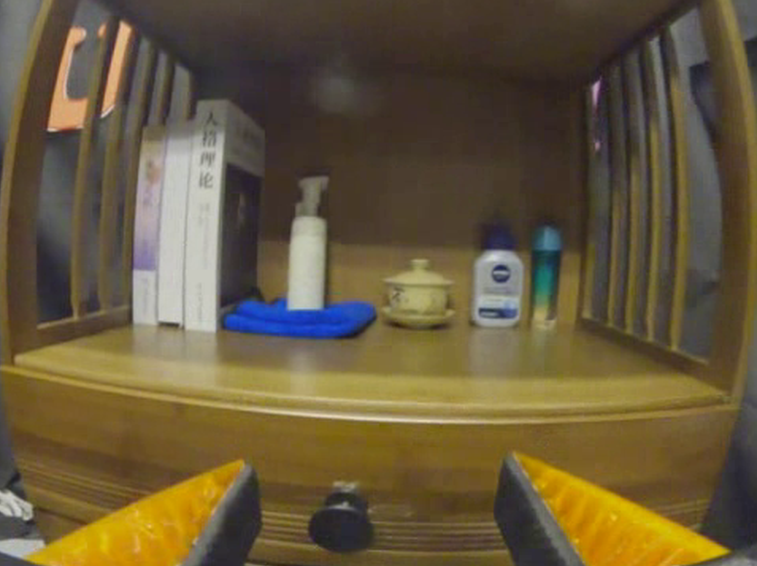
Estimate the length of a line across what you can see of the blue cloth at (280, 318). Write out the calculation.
Actual span ≈ 16.6 cm
Edge pixels: (222, 318), (372, 320)
Apparent span = √((372 − 222)² + (320 − 318)²) = 150 px
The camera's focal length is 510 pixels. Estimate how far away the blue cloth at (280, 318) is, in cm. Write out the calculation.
Depth = focal length × actual span ÷ apparent span = 510 × 16.6 ÷ 150 = 56.4 cm
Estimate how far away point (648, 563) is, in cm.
7.4
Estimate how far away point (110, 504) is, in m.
0.299
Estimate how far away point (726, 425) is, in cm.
29.3
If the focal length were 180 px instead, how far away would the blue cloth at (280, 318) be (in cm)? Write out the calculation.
Depth = focal length × actual span ÷ apparent span = 180 × 16.6 ÷ 150 = 19.9 cm
